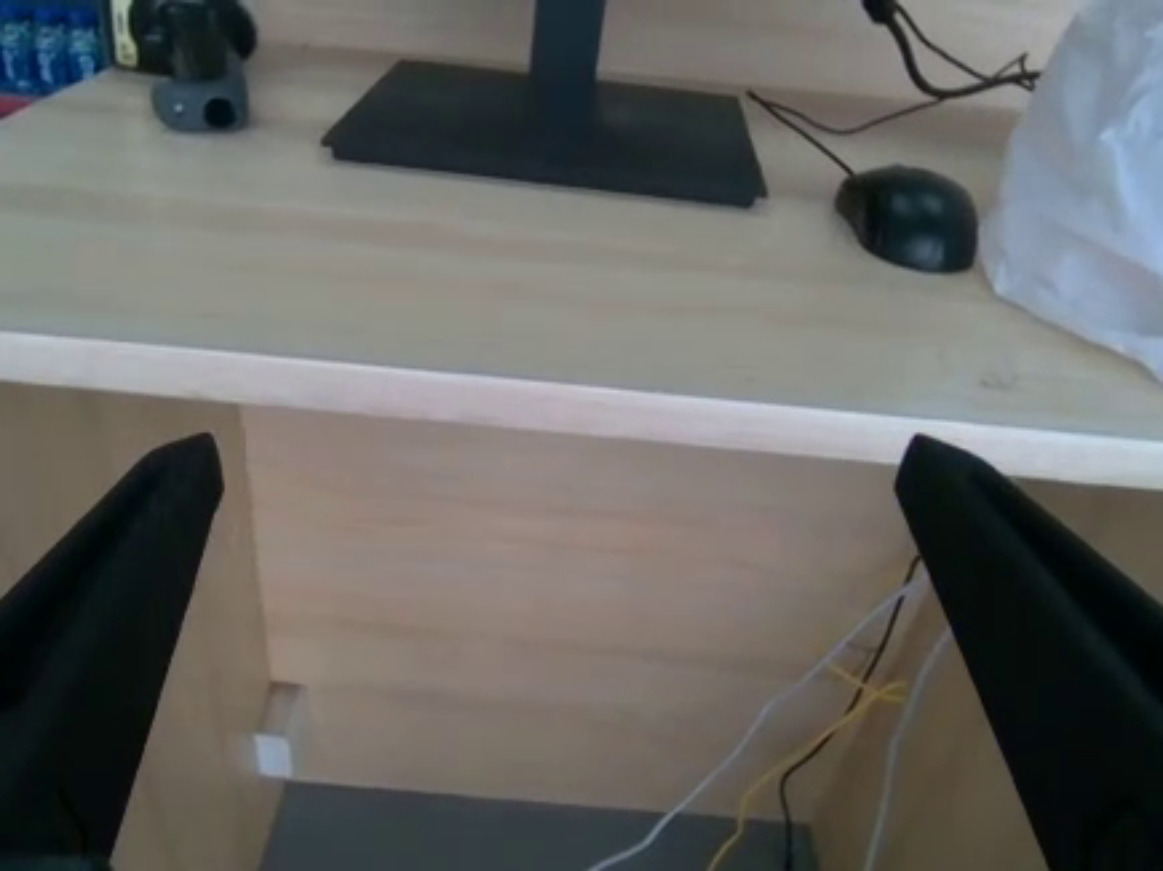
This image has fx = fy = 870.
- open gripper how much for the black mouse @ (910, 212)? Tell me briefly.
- I'd say 0.066 metres.
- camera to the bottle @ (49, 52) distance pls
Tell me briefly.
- Maybe 1.221 metres.
